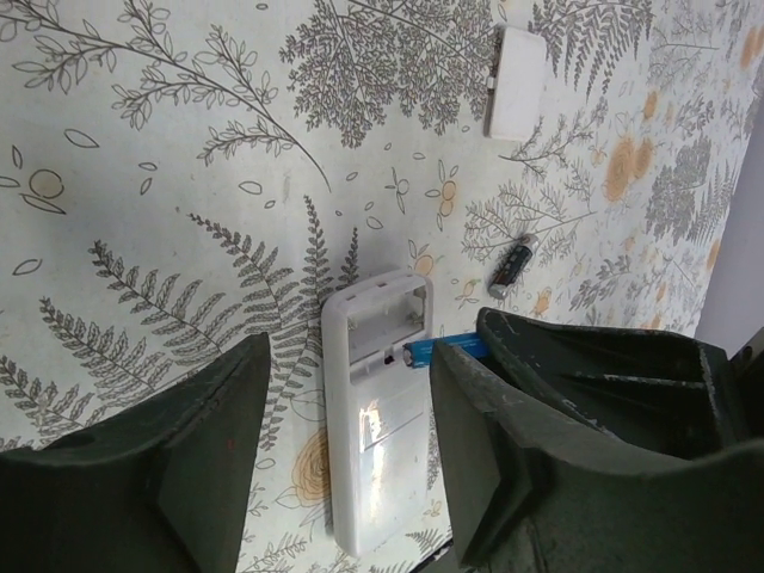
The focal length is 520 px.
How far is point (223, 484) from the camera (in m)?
0.103
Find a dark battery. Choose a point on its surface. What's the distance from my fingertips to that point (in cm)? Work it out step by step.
Where the fingertips would meet: at (353, 356), depth ~ 14.9 cm
Dark battery: at (521, 253), depth ~ 28.5 cm
Forward = object depth - fingertip depth = 28.5 - 14.9 = 13.6 cm
Right of the fingertips ~ 9.1 cm
Down from the fingertips ~ -4.0 cm
Total distance = sqrt(forward**2 + right**2 + down**2) = sqrt(13.6**2 + 9.1**2 + (-4.0)**2) = 16.8 cm
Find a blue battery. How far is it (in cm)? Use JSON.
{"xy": [412, 361], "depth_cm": 19.2}
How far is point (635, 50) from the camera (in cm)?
33.0
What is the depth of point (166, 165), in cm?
14.5
